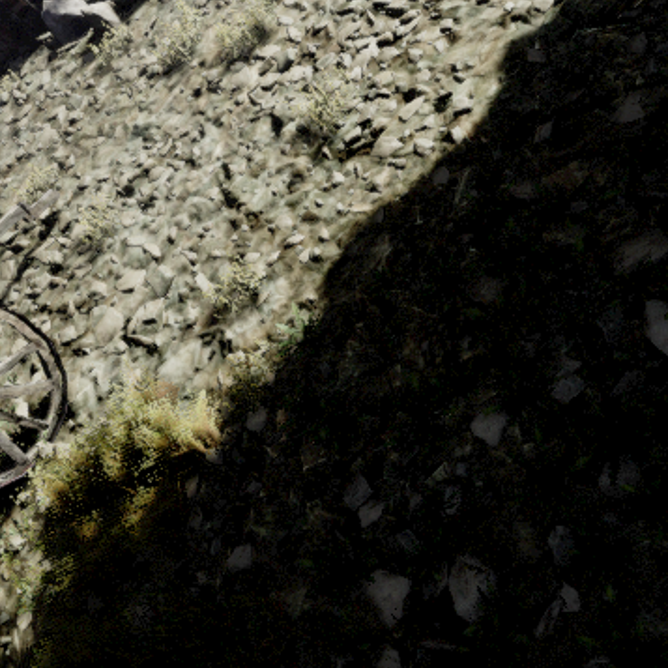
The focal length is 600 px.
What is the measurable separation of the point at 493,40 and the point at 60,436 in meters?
3.55

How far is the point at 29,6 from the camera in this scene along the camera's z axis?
22.6 ft

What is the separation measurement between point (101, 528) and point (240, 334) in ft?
4.26

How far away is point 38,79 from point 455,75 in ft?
15.7

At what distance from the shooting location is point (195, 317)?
148 inches

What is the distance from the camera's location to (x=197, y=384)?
3.54m

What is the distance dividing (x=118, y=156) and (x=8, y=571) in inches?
126

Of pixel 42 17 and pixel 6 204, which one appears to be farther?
pixel 42 17

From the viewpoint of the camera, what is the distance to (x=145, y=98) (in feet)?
17.6

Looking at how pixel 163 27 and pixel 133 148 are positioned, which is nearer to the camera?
pixel 133 148

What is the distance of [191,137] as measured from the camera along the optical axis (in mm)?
4711

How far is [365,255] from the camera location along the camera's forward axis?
332 centimetres

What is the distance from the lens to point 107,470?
329 cm

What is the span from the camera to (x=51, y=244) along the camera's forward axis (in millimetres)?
5072

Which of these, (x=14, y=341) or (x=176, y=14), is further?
(x=176, y=14)

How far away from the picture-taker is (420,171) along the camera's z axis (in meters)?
3.40

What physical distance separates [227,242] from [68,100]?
312cm

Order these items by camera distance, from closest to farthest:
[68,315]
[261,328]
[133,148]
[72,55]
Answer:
[261,328] → [68,315] → [133,148] → [72,55]

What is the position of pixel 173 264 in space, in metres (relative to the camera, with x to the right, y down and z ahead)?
(-1.03, -0.42, 4.18)

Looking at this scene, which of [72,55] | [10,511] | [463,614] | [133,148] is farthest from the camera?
[72,55]

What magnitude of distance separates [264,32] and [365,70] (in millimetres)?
1243

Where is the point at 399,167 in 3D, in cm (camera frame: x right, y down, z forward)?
(38, -90, 345)

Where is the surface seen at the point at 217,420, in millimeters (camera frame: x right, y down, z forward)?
(-601, 471, 3213)
